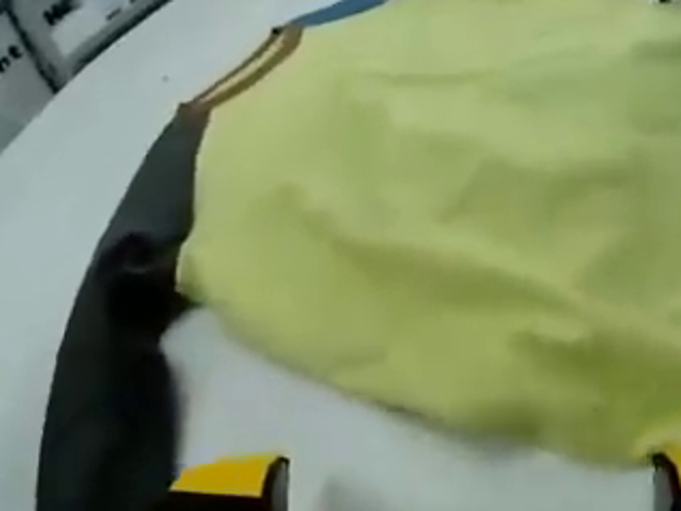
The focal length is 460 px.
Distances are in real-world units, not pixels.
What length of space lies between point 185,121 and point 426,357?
292 millimetres

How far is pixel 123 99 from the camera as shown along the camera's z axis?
49.7cm

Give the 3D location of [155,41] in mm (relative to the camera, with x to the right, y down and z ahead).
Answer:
(-325, -338, 654)

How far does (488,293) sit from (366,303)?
4.6 centimetres

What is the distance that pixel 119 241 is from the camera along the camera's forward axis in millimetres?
263

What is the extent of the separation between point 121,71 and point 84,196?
367 millimetres

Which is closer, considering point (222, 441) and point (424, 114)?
point (222, 441)

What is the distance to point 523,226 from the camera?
0.163m

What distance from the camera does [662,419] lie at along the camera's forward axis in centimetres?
10.3

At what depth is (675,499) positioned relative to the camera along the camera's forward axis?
68 mm

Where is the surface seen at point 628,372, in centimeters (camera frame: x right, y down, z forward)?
(8.6, 3.7, 11.6)

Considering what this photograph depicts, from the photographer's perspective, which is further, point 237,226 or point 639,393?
point 237,226

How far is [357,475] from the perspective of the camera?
13.5 cm

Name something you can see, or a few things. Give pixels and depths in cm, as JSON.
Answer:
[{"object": "yellow shirt", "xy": [510, 226], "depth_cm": 16.6}]

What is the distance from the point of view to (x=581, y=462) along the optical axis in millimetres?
109

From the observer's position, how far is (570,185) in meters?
0.166

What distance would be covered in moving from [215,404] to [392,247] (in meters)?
0.096

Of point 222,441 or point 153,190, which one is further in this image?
point 153,190
